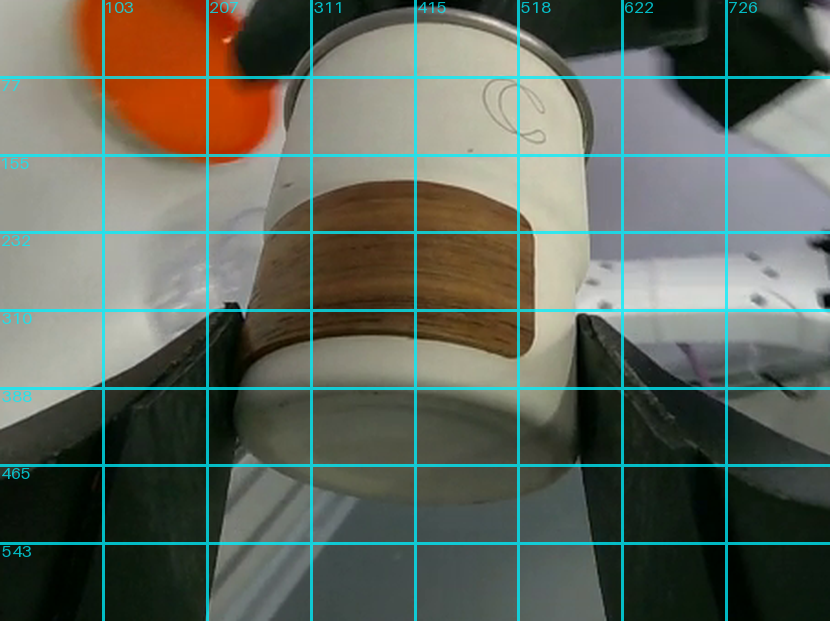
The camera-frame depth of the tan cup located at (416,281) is 12 cm.
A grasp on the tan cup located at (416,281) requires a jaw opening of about 6 cm.
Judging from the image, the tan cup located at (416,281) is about 10 cm long.
